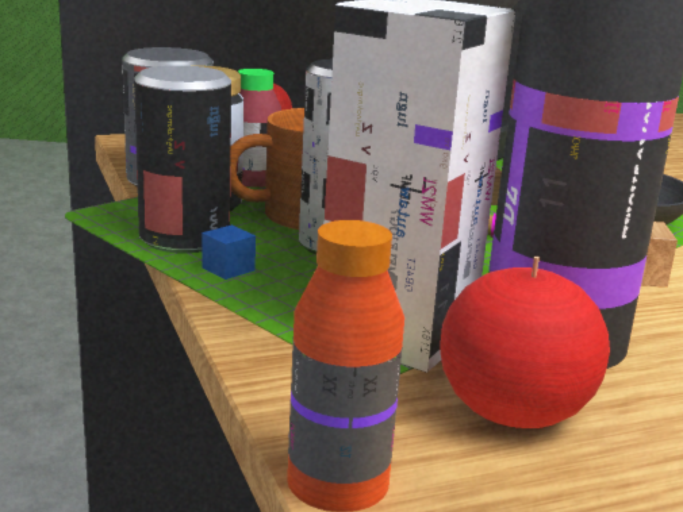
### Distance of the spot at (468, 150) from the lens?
48.0 centimetres.

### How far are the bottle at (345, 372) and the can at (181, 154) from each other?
29.8 centimetres.

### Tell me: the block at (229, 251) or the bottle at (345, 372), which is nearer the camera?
The bottle.

